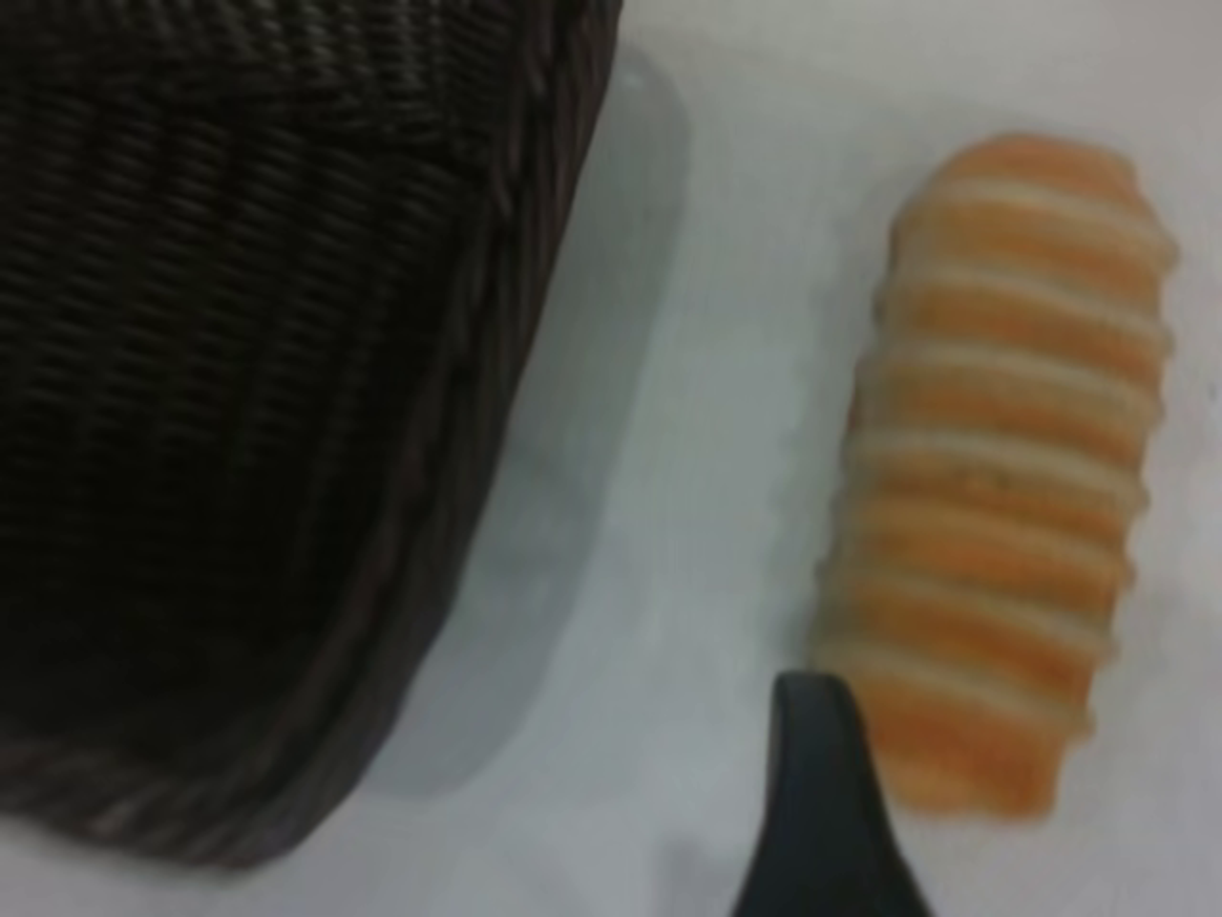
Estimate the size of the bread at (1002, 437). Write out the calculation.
Real span ≈ 15.2 cm
Edge pixels: (933, 811), (1057, 141)
Apparent span = √((1057 − 933)² + (811 − 141)²) = 681 px
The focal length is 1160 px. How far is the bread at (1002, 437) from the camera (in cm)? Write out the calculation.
Depth = focal length × real span / apparent span = 1160 × 15.2 / 681 = 25.9 cm
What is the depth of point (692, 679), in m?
0.285
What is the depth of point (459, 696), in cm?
29.1
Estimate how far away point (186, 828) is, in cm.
19.4
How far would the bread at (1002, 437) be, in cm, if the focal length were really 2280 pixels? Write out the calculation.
Depth = focal length × real span / apparent span = 2280 × 15.2 / 681 = 50.9 cm
